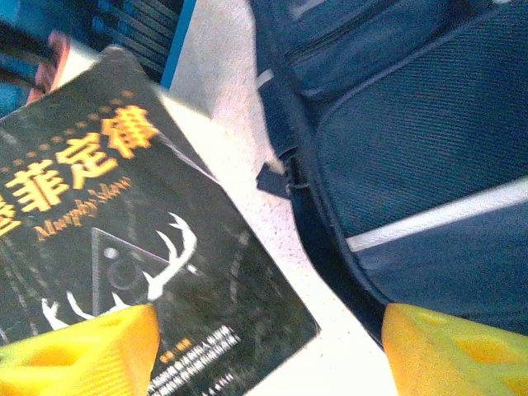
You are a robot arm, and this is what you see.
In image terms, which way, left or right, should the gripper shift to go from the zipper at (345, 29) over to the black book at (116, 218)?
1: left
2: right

1

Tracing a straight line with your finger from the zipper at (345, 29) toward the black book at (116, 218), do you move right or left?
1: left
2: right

1

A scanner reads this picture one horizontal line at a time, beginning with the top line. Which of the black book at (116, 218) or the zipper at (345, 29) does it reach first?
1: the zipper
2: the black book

1

